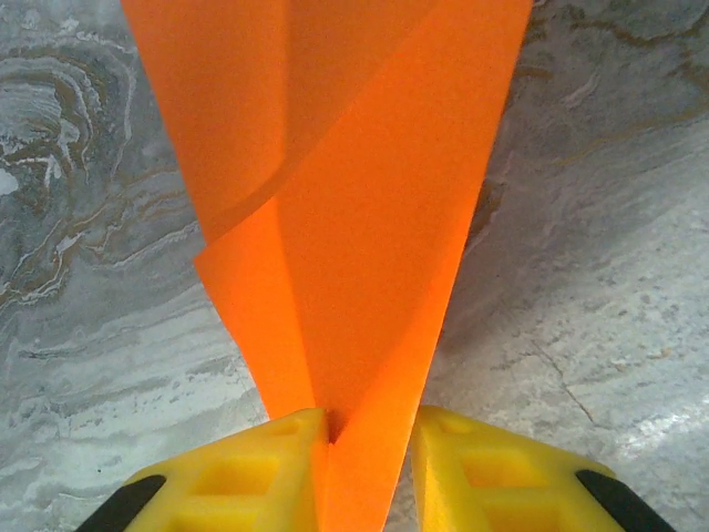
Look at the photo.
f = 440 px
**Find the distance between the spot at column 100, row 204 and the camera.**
about 125 millimetres

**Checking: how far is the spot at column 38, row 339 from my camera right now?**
about 132 millimetres

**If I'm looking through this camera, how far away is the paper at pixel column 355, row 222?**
about 93 millimetres

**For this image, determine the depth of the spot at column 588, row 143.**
about 90 millimetres

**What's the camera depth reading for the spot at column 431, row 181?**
about 86 millimetres

